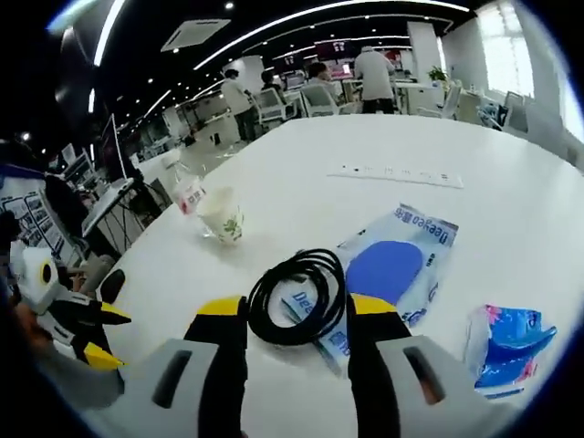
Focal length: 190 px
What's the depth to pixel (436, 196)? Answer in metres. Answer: 0.269 metres.
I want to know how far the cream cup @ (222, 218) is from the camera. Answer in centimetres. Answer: 25.9 centimetres.
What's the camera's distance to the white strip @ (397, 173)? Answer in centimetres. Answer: 34.7 centimetres.
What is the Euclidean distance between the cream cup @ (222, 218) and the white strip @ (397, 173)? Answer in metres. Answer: 0.334 metres.
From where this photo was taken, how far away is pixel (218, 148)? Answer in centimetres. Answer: 401.6 centimetres.
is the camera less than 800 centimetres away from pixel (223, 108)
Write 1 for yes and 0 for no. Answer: 1
